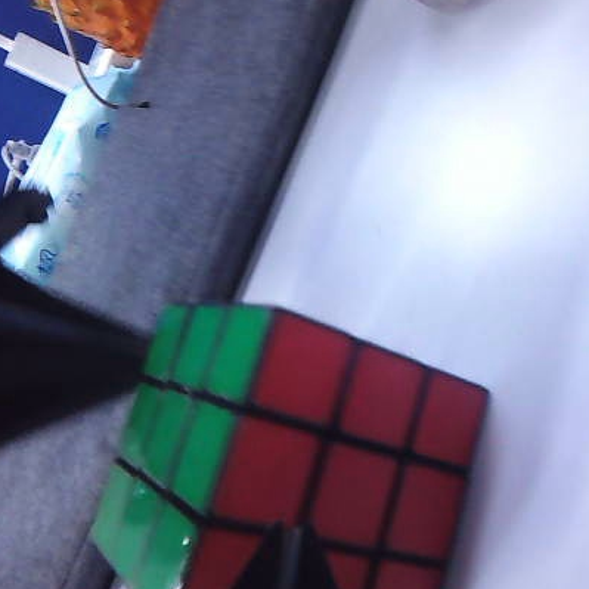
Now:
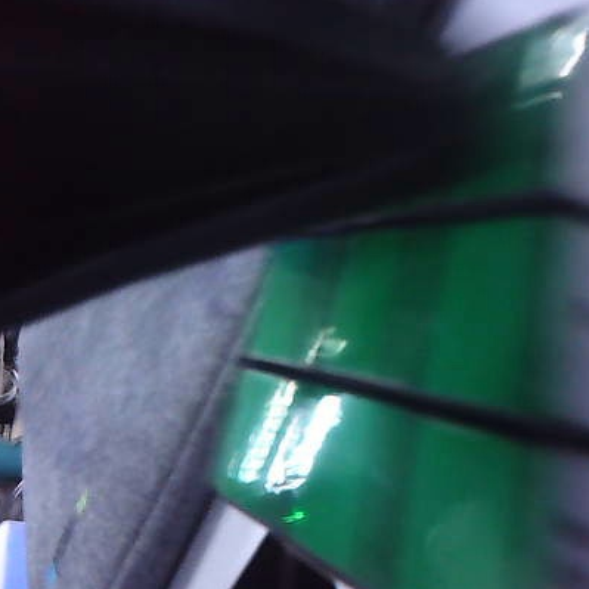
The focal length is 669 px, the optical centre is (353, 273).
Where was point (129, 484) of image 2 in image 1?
out of view
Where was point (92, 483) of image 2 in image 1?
out of view
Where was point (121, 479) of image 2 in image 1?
out of view
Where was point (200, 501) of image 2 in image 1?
out of view
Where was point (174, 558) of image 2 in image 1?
out of view
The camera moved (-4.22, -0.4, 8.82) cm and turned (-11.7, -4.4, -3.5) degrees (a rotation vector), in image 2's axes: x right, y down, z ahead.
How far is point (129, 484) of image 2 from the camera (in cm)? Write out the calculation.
Same point in image 1: out of view, so can't triangulate
Estimated depth ≈ 22.9 cm
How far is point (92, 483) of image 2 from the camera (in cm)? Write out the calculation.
Same point in image 1: out of view, so can't triangulate
Estimated depth ≈ 25.3 cm
